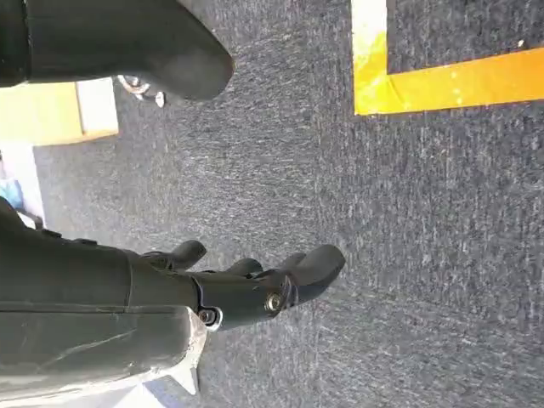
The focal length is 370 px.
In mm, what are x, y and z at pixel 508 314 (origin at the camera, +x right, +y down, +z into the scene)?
(326, 154, 534)

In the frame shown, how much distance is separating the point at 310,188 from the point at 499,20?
379 mm

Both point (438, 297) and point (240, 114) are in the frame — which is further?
point (240, 114)

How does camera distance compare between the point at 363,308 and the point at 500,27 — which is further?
the point at 363,308

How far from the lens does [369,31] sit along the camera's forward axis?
583 mm

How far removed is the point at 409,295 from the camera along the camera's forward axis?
627 mm

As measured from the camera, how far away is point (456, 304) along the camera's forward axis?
0.58 metres

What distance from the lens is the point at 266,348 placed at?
0.93m

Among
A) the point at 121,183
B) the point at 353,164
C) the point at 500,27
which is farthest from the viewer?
the point at 121,183

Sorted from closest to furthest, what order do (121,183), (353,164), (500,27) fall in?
(500,27) → (353,164) → (121,183)

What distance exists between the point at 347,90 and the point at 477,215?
277mm

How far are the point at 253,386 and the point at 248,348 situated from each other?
4.53 inches

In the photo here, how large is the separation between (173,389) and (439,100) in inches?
52.31

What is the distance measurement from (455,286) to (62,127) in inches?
55.78

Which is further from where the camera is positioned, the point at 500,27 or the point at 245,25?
the point at 245,25

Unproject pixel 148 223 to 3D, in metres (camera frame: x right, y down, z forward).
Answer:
(-0.435, 0.070, 1.256)

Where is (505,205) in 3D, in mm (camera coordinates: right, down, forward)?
(303, 2, 506)

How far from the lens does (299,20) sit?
2.189 feet

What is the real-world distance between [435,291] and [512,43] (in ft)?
1.17

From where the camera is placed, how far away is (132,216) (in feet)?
4.37

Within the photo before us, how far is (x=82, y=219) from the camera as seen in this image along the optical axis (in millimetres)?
1745

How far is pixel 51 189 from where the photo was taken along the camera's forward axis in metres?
2.00

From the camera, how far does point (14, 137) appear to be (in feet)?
4.25
